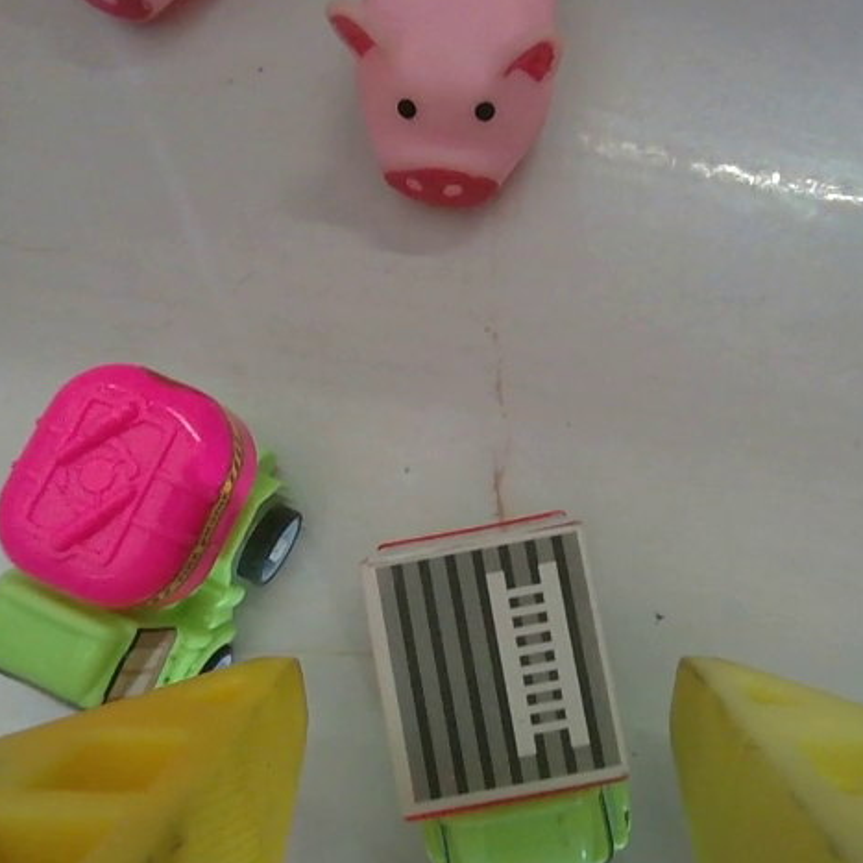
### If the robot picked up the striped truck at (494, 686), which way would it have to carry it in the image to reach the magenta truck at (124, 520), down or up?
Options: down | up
up

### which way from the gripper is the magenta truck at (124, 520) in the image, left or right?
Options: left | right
left

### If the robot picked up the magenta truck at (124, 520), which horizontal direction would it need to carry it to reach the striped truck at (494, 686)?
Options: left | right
right

